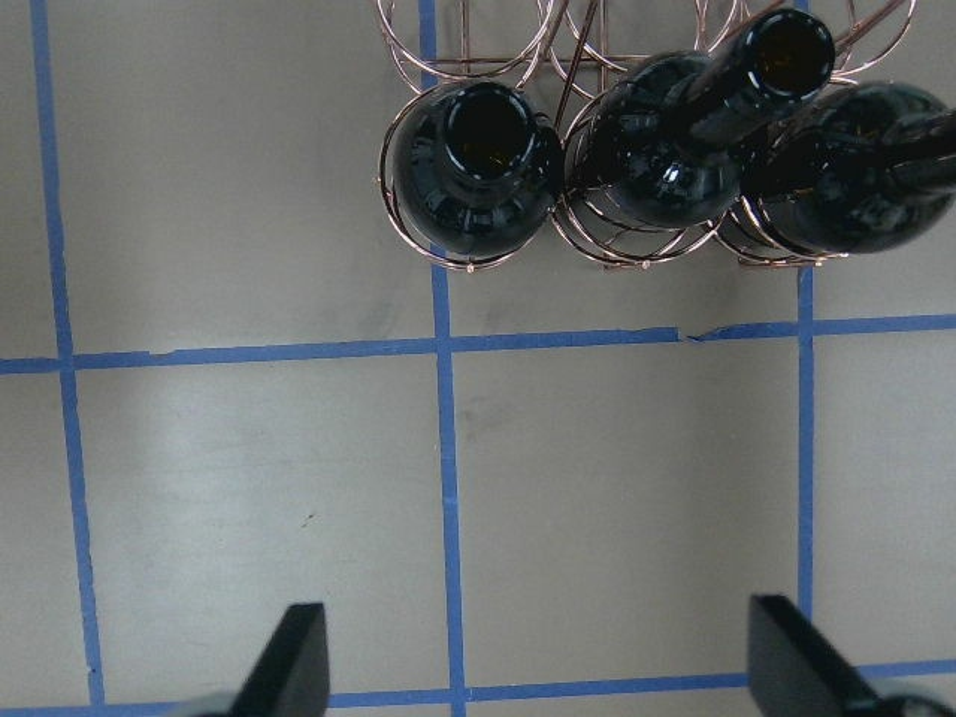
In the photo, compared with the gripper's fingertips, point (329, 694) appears lower.
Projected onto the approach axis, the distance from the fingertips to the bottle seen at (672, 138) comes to 113 millimeters.
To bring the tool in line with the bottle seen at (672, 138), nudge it right.
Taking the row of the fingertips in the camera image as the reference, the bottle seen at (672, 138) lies above it.
